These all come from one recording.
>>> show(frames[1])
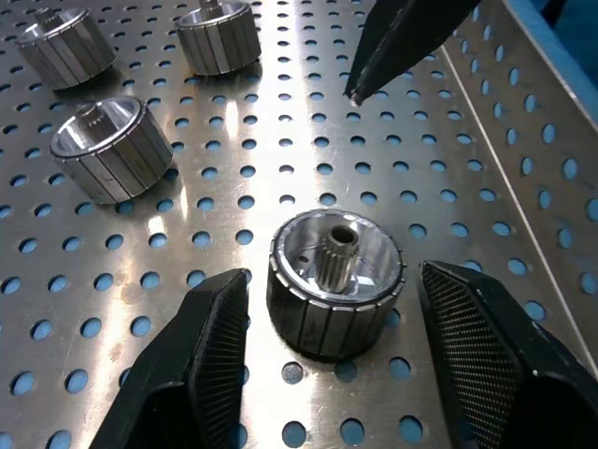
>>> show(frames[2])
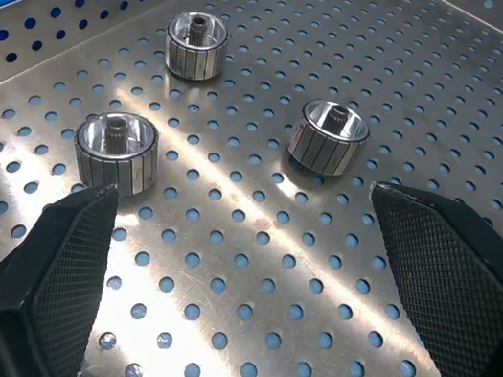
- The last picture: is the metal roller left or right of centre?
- Right
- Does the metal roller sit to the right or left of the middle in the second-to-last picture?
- Left
